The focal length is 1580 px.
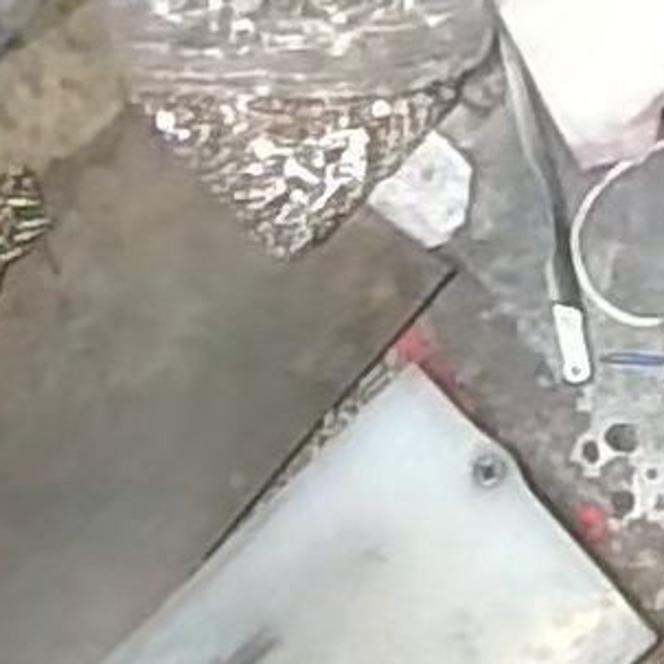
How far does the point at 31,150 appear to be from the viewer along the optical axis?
44.6cm

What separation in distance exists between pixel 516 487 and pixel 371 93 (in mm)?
108

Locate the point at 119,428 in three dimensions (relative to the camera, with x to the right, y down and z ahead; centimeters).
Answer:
(-5.6, 2.6, 42.4)

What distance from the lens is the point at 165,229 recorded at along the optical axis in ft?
1.420

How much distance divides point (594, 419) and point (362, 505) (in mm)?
62

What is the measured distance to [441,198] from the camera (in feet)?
1.361

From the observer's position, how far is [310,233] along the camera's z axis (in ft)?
1.367

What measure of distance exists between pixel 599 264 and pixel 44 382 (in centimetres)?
15.2

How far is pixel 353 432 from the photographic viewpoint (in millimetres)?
400

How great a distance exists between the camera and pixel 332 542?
395mm

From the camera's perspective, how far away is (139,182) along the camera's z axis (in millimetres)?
437

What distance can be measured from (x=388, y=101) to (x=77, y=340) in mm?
105

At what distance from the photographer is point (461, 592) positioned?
0.382m

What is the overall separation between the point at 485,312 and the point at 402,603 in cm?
7.8

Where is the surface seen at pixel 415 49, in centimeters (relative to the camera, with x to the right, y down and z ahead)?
(2.1, -7.1, 40.4)

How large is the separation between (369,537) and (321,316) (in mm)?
60

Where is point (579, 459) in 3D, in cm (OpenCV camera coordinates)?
(6.2, 3.2, 39.0)

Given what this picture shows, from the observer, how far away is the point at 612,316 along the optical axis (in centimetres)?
39.5
